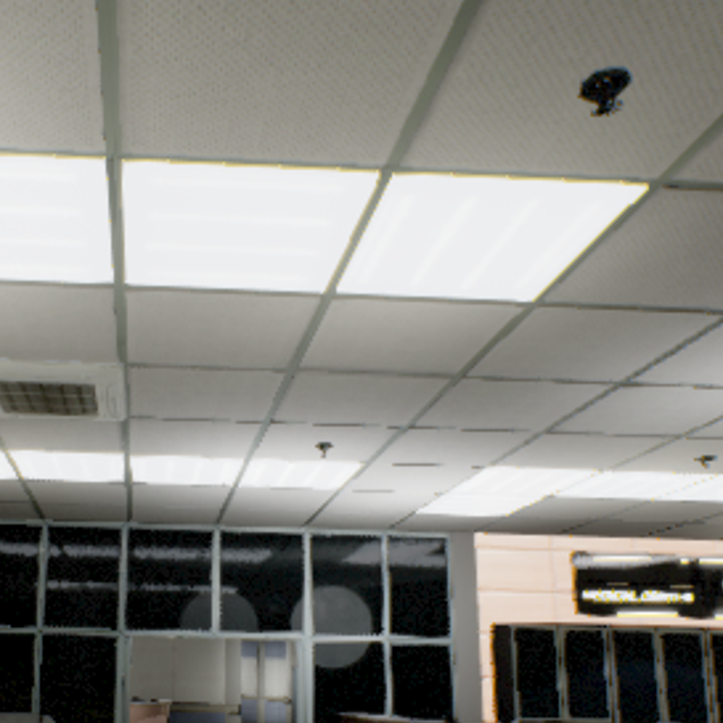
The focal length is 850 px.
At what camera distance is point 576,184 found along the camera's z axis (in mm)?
3566

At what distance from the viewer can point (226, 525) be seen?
9624 millimetres

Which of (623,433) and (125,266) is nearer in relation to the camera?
(125,266)

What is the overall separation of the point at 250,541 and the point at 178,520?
3.02ft

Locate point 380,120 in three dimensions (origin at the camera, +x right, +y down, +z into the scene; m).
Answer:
(0.02, -0.77, 3.09)

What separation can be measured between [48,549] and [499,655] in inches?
207

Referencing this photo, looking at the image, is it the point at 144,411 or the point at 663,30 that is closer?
the point at 663,30

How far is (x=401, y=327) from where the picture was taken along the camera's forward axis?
4.66 m

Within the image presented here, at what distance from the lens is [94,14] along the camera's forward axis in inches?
98.7

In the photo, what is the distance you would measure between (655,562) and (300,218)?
338 inches

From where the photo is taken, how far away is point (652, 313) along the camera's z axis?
15.4 feet

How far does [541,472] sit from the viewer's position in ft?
25.2

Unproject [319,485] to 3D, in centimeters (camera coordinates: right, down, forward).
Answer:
(-42, 118, 790)

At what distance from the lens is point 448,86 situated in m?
2.97

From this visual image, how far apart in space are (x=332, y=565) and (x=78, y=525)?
9.88 ft

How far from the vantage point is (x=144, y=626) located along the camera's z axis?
9.00 m

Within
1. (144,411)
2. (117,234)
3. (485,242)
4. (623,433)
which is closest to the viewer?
(117,234)

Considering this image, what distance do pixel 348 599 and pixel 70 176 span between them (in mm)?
7474

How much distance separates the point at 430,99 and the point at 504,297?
5.09ft

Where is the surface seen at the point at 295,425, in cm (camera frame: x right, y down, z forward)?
(-50, 48, 613)

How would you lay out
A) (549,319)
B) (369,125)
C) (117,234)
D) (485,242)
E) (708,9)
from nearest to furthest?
1. (708,9)
2. (369,125)
3. (117,234)
4. (485,242)
5. (549,319)

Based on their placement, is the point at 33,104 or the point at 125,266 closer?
the point at 33,104

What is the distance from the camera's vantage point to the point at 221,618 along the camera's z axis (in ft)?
30.4
